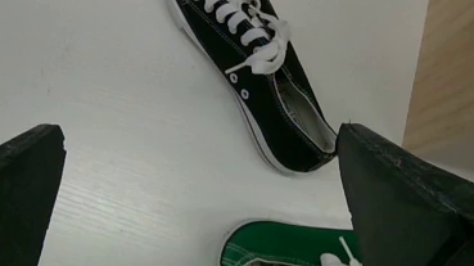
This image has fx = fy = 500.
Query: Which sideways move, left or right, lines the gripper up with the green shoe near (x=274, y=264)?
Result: right
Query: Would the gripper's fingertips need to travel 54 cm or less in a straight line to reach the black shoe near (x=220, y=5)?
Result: yes
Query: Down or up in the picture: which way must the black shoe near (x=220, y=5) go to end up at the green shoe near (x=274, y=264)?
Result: down
